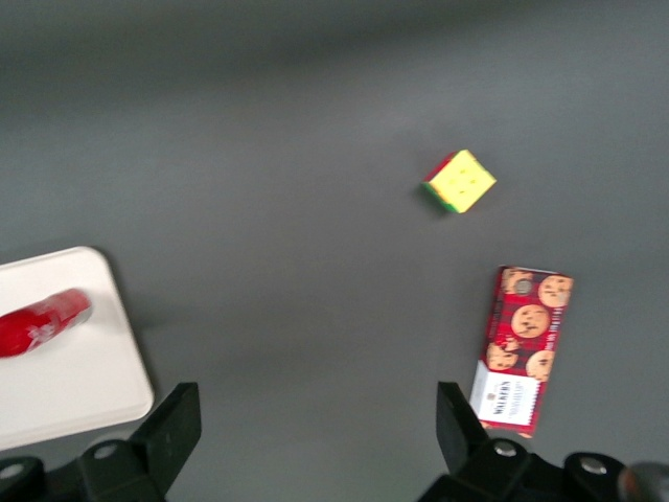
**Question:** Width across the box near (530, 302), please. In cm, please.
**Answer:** about 9.5 cm

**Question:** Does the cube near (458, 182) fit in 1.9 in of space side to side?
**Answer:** no

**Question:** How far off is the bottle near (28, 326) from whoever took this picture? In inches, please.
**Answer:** about 18.2 in

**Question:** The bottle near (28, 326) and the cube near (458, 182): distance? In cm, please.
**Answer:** about 53.4 cm

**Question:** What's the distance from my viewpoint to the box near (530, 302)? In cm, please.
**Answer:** about 53.8 cm

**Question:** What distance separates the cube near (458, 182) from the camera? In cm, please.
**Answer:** about 49.2 cm

